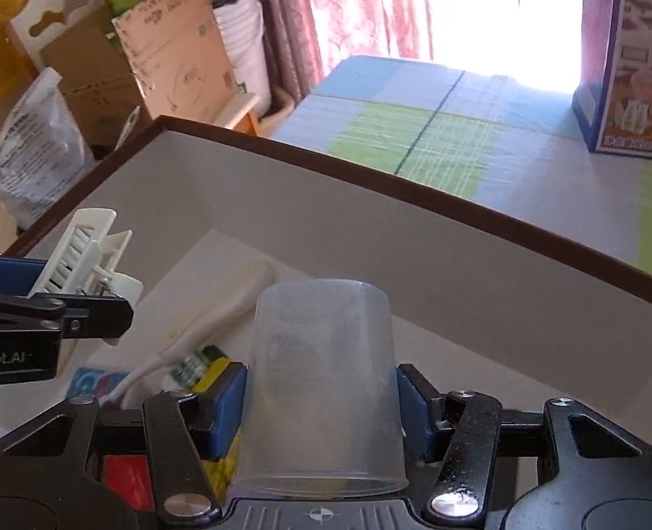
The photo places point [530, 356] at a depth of 9 in.
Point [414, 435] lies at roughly 4 in from the camera.
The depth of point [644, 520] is 2 in.
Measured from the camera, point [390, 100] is 18 in away.
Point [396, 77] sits 20 in from the camera.
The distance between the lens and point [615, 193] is 13 in.
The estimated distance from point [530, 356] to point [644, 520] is 8 in.
